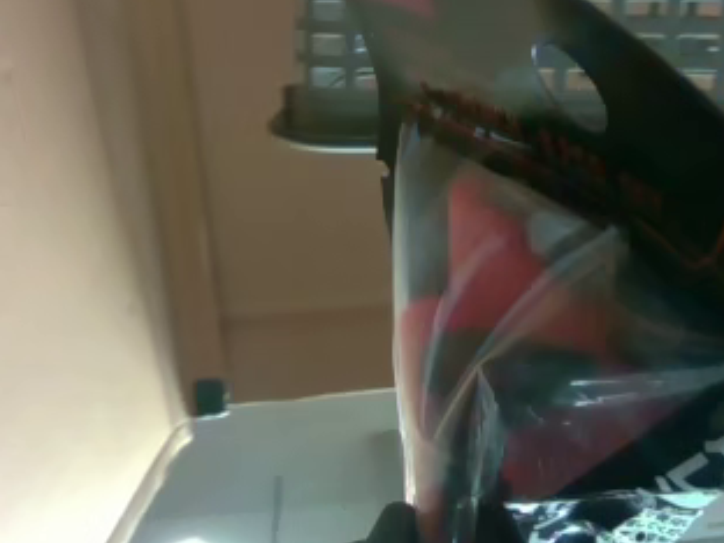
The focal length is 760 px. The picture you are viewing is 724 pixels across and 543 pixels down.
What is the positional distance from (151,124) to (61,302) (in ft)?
0.82

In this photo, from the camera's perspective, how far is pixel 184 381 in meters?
1.13

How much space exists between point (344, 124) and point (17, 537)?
19.88 inches

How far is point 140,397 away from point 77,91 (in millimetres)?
408

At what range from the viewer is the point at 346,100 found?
0.53 m

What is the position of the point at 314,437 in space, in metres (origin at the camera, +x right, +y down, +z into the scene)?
(-0.184, 0.686, 3.174)

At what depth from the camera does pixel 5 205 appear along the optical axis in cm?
72.8

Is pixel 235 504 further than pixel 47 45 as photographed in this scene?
Yes

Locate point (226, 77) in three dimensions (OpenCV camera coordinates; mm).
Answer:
(-156, -229, 910)

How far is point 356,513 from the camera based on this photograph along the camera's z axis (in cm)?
292.0

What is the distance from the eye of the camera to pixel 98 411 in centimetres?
91.4

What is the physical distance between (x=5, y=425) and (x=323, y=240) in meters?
0.43

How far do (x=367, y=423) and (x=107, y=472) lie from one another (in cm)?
225.2

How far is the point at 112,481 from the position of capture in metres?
0.96

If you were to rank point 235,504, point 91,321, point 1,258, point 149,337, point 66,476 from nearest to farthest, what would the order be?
point 1,258
point 66,476
point 91,321
point 149,337
point 235,504

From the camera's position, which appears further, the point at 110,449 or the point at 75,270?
the point at 110,449

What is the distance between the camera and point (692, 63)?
472 millimetres

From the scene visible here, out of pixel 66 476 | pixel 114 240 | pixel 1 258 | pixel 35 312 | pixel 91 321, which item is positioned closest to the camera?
pixel 1 258

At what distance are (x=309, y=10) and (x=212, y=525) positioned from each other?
2.93 meters

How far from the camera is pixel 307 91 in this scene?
53.8 centimetres

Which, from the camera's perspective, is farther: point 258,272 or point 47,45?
point 258,272

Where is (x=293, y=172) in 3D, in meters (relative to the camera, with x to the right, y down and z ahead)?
(-0.082, -0.124, 0.960)

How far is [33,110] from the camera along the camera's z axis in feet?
2.56
